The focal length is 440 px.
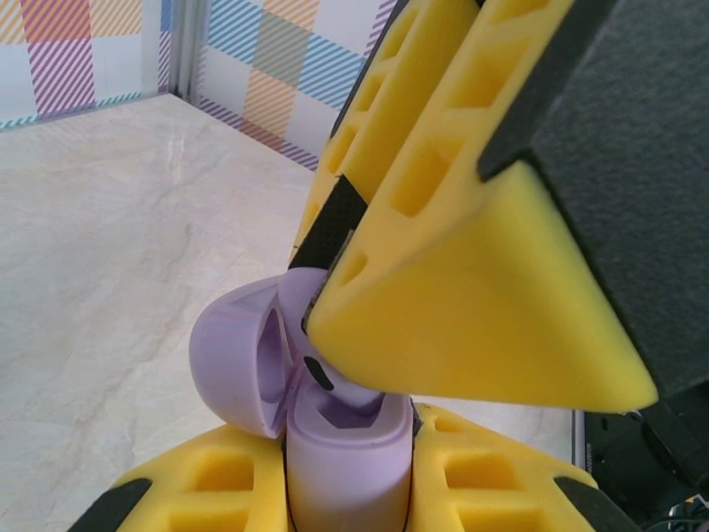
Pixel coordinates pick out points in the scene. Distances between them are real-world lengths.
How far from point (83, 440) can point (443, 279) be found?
328mm

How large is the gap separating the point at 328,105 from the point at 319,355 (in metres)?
0.679

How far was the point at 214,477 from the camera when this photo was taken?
7.1 cm

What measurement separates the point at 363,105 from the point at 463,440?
6.4cm

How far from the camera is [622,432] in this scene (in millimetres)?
432

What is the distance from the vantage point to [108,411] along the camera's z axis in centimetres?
30.7

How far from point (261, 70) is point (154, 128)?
0.205m

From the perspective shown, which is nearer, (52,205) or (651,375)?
(651,375)

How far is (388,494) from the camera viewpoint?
6.5 cm

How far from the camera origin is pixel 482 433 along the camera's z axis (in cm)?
7.5

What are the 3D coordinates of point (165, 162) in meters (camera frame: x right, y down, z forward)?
(-0.236, -0.136, 0.560)

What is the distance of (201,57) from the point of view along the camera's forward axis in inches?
28.93

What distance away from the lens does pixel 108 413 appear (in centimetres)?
30.6

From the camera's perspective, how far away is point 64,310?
0.355 m

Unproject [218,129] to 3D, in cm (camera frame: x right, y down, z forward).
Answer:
(-20.0, -21.4, 67.0)

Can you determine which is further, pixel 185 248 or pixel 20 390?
pixel 185 248

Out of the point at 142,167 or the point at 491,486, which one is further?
the point at 142,167

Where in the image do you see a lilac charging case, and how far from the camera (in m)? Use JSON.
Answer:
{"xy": [342, 481], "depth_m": 0.063}
